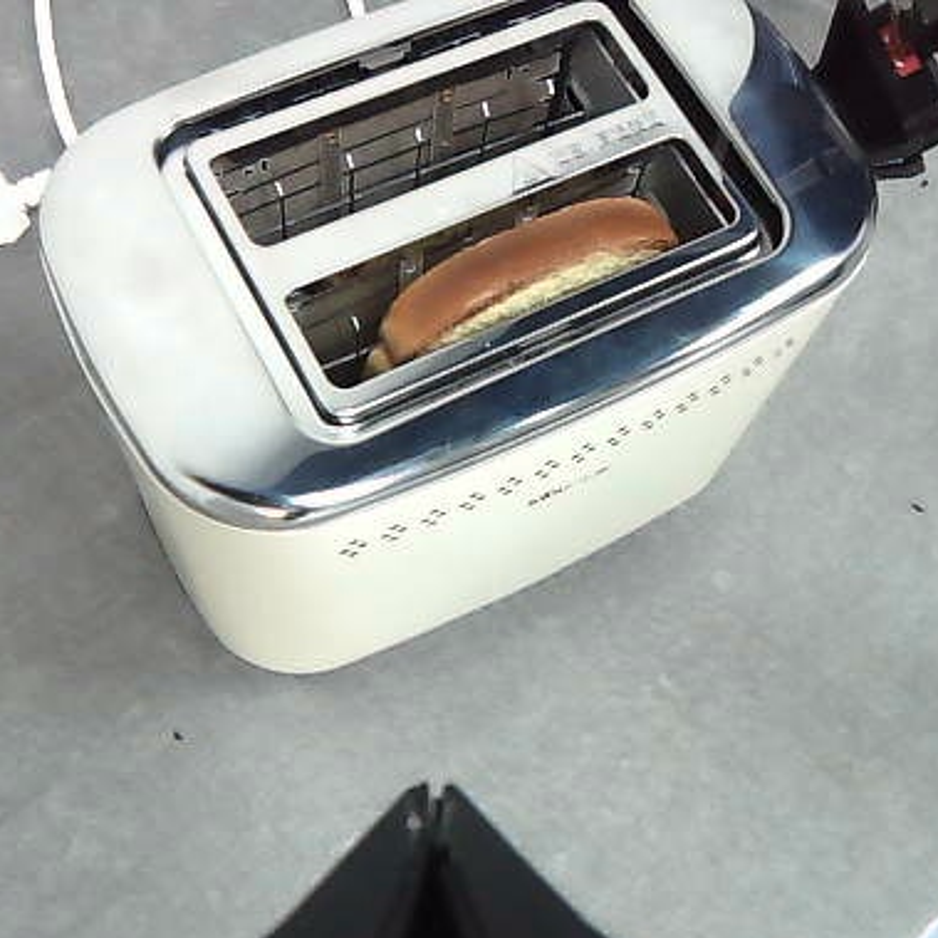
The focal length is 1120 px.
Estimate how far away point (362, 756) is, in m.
0.468
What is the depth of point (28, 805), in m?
0.453
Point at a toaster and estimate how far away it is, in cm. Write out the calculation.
Pixel: (464, 508)
Endpoints: (118, 442), (834, 115)
Span in the image = sqrt((834 - 118)^2 + (442 - 115)^2) = 787 px
True span ≈ 25.0 cm
Depth = focal length * true span / span in the image = 1120 * 25.0 / 787 = 35.6 cm
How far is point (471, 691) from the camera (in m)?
0.481
